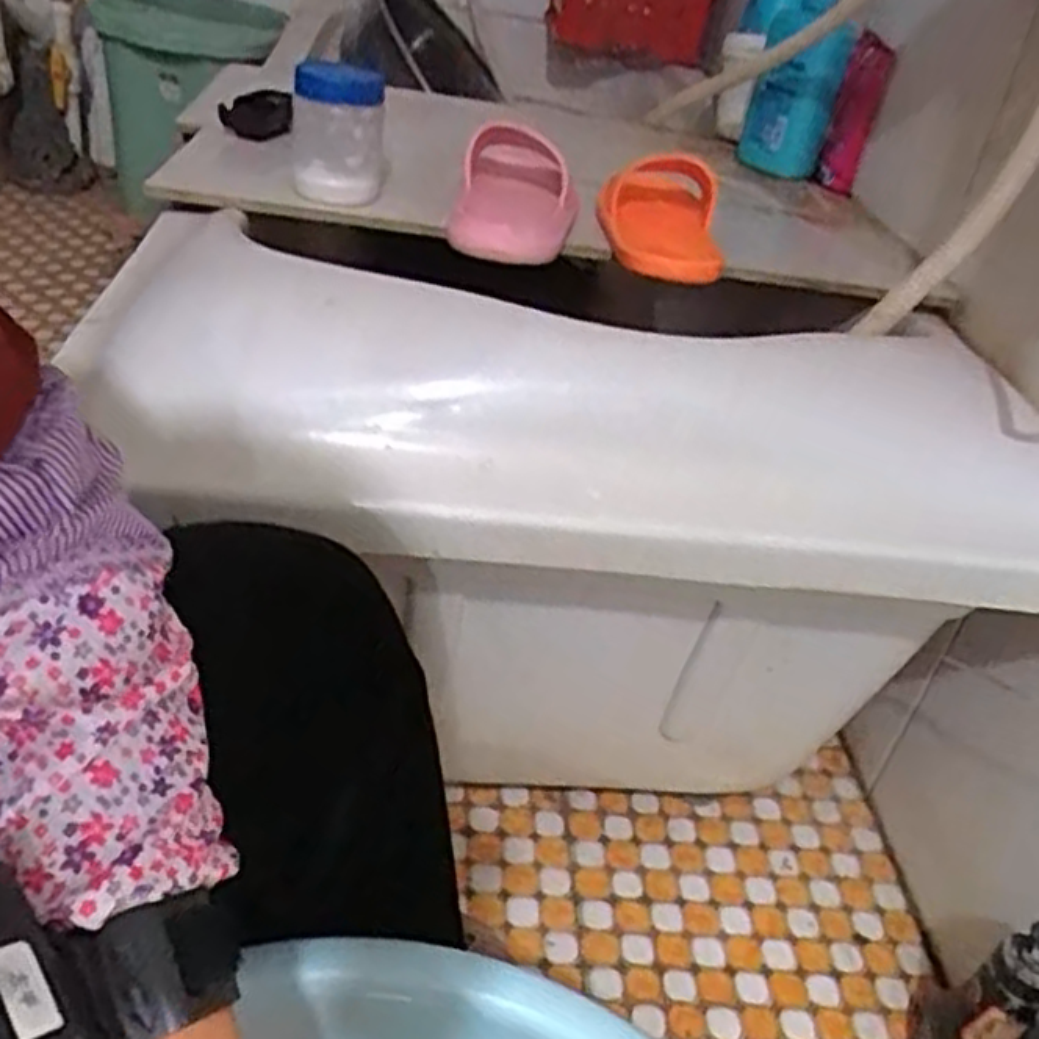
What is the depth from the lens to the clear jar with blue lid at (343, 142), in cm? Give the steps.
Edge pixels: (339, 62), (338, 206)
Physical size across the view ≈ 12.3 cm
Size in pixels = √((339 − 338)² + (206 − 62)²) = 144 px
Focal length ≈ 990 px
Distance = focal length × physical size ÷ size in pixels = 990 × 12.3 ÷ 144 = 84.6 cm
